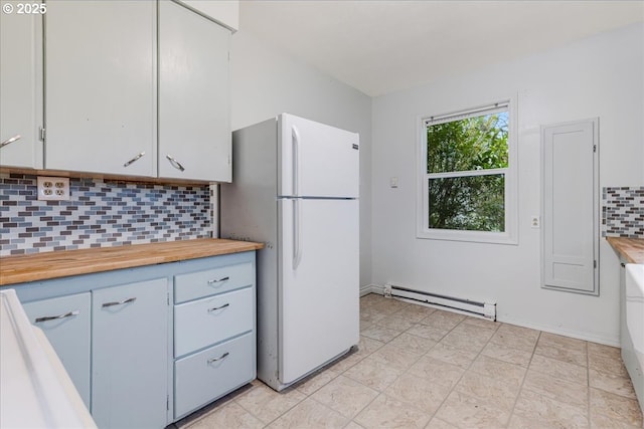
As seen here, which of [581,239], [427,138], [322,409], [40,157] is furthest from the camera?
[427,138]

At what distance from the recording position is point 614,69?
2.46 meters

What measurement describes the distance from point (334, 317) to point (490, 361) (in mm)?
1147

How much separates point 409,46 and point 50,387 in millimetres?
2997

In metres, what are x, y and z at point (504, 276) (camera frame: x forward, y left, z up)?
(2.97, -1.70, -0.58)

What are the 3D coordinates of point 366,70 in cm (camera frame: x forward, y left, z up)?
(316, -44, 143)

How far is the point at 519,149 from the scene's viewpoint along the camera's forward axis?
9.38ft

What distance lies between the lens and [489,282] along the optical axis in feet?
10.00

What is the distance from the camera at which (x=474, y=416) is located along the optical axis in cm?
167

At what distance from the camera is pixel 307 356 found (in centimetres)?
199

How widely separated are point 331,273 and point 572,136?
2274 millimetres

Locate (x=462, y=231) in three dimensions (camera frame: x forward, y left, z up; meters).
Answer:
(3.29, -1.45, -0.18)

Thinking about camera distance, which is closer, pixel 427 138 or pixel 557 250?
pixel 557 250

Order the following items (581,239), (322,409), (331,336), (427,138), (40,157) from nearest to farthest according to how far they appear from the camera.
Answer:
(40,157) → (322,409) → (331,336) → (581,239) → (427,138)

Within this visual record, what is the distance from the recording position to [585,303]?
8.45ft

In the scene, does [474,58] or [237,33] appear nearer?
[237,33]

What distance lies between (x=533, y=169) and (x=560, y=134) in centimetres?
33

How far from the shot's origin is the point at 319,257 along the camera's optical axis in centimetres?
204

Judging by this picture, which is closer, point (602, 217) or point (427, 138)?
point (602, 217)

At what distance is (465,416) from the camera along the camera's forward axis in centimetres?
167

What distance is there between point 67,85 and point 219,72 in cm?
80

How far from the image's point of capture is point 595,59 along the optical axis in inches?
99.2

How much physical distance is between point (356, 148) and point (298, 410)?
169 cm
